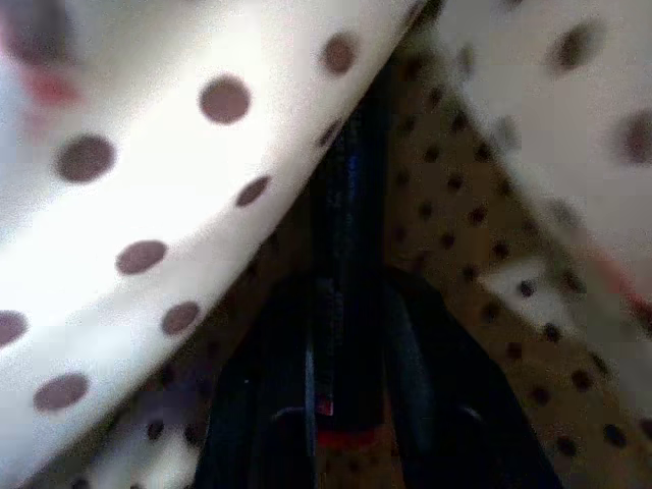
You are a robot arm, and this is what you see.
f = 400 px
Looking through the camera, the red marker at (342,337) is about 8.8 cm away.
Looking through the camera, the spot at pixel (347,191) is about 8.4 cm away.
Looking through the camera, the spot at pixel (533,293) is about 9.1 cm away.
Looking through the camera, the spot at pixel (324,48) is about 5.6 cm away.
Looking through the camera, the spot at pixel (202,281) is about 6.4 cm away.
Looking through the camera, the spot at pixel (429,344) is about 6.8 cm away.
